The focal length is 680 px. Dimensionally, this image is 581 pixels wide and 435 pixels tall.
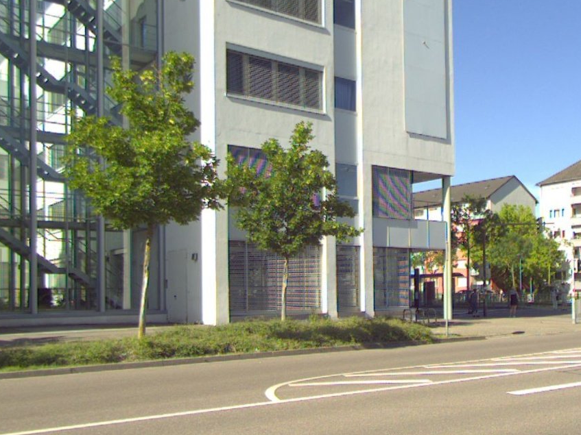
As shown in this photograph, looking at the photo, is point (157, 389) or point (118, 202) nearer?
point (157, 389)

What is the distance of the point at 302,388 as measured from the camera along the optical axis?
9430 mm

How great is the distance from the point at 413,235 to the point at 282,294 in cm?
1087

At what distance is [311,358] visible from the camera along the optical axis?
46.1 ft

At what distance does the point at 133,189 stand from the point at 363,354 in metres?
6.12

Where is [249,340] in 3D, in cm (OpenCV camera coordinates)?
(-101, 296, 1671)

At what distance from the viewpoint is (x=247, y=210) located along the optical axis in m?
23.1

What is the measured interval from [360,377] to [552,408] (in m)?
3.38

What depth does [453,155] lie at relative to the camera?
1298 inches

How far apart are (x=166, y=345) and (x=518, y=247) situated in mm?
69253

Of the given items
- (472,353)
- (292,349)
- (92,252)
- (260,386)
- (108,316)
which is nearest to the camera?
(260,386)

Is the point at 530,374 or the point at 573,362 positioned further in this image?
the point at 573,362

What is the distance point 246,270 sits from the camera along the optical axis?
2628 centimetres

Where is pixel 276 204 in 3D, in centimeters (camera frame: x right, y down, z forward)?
(-44, -39, 2237)

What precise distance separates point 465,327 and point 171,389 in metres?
15.7

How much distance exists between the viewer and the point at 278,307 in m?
22.5

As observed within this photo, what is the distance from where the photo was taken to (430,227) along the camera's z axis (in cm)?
3223

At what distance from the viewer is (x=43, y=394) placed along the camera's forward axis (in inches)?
371

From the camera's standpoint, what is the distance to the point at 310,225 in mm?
22300

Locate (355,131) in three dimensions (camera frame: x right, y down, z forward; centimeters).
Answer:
(289, -360, 2991)

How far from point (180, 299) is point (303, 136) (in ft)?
28.1

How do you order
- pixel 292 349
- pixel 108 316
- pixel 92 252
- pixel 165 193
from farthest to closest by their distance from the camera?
pixel 92 252, pixel 108 316, pixel 292 349, pixel 165 193

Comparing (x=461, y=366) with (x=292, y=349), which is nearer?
(x=461, y=366)
